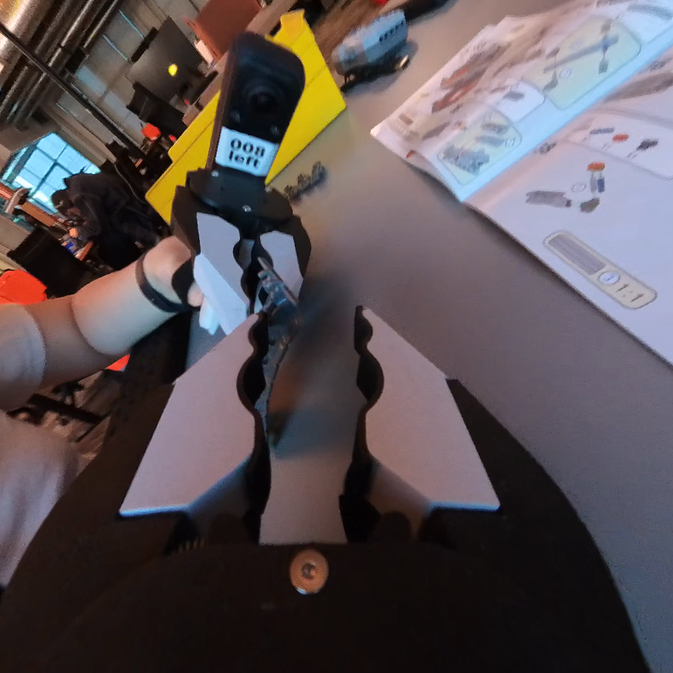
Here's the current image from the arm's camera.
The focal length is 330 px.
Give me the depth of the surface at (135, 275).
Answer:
31.9 centimetres.
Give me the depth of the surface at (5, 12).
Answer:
391.1 centimetres.
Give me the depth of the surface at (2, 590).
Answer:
20.8 centimetres.
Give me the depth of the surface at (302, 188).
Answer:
36.1 centimetres.
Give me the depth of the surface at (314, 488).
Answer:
16.4 centimetres.
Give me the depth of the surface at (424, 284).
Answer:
19.1 centimetres.
